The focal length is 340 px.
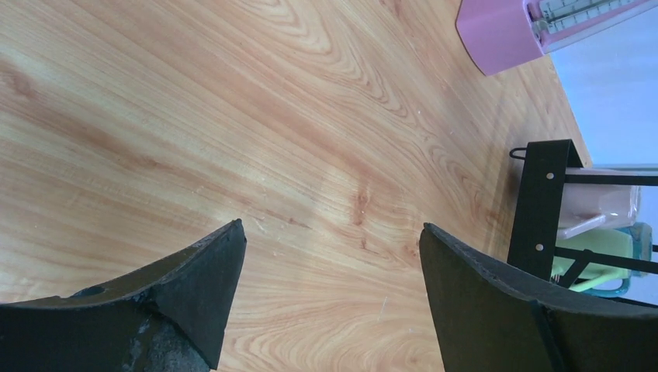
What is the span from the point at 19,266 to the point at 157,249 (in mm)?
51

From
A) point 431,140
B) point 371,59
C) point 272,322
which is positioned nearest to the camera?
point 272,322

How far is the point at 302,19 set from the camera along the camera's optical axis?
0.738ft

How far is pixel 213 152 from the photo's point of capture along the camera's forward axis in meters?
0.188

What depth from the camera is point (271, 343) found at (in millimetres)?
218

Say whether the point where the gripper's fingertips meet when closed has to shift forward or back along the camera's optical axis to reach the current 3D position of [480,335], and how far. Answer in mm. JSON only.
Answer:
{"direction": "back", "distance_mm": 62}

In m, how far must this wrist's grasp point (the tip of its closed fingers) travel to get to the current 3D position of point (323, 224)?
0.096

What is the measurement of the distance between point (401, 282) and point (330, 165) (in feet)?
0.458

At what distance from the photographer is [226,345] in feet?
0.646

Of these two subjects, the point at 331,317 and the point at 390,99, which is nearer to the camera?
the point at 331,317

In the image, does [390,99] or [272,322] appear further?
[390,99]

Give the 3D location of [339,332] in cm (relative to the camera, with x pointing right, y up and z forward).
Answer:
(0.3, -11.1, 26.0)

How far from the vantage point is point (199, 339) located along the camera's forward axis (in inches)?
3.84

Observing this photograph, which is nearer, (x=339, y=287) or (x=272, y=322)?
(x=272, y=322)

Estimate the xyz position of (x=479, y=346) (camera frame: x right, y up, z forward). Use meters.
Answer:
(0.038, -0.042, 0.088)

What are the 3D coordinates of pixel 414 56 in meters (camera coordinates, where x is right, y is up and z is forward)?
(0.075, 0.125, 0.314)

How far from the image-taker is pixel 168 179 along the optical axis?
0.172m

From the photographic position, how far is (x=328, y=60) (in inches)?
9.53

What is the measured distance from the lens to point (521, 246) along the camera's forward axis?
0.416m

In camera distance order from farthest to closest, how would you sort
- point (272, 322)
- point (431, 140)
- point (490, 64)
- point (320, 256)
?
point (490, 64) → point (431, 140) → point (320, 256) → point (272, 322)

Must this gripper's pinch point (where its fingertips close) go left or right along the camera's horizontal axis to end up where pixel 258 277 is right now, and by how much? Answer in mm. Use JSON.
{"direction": "left", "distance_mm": 47}

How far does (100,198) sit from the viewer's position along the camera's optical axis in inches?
5.99

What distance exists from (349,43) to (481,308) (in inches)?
8.75

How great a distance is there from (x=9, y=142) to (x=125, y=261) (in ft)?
0.219

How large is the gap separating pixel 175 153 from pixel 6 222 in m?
0.071

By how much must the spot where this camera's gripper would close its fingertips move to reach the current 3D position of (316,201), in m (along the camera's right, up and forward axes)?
(-0.012, 0.008, 0.090)

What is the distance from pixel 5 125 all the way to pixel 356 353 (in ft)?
0.853
